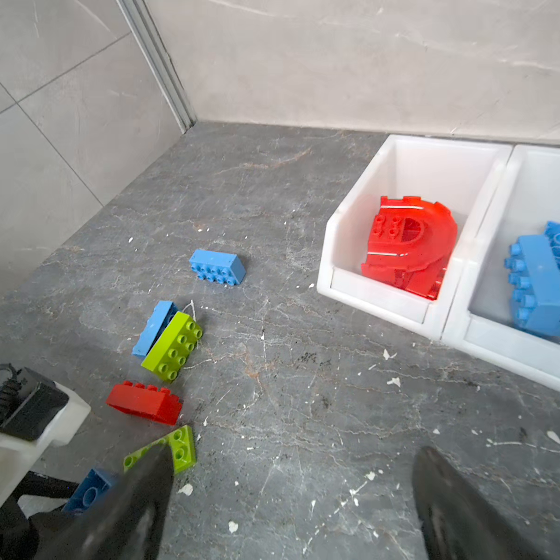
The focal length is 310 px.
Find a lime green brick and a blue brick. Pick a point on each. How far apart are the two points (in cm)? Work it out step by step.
Lime green brick: at (171, 351), depth ≈ 32.0 cm
Blue brick: at (99, 479), depth ≈ 27.9 cm
Gap across the image ≈ 10.9 cm
Depth gap = 32.0 − 27.9 = 4.1 cm
Total distance = √(gap across the image² + depth gap²) = √(10.9² + 4.1²) = 11.6 cm
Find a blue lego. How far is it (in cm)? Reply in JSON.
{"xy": [164, 310], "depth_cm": 35.2}
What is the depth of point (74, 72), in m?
0.588
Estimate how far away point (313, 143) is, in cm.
53.6
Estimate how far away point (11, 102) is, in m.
0.528
